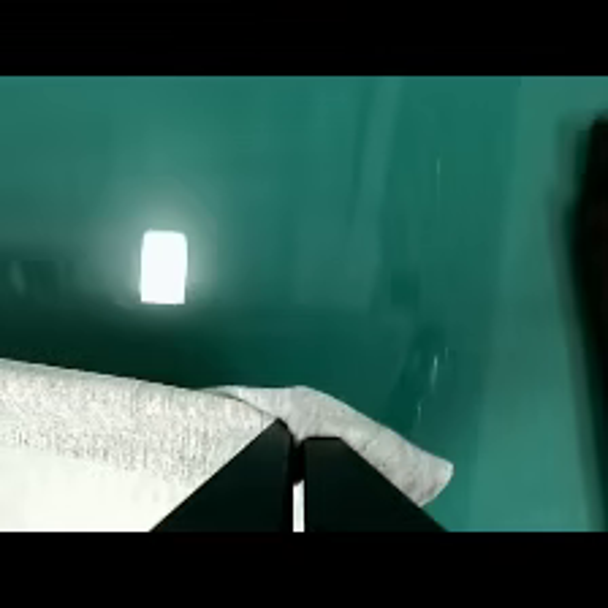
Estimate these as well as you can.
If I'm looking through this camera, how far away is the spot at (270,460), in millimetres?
134 millimetres
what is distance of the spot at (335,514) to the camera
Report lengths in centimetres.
11.0 centimetres
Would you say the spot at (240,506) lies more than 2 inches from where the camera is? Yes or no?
Yes
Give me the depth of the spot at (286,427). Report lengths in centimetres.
15.5 centimetres
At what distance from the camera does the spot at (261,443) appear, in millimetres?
143 millimetres
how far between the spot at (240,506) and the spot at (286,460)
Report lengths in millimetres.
27 millimetres
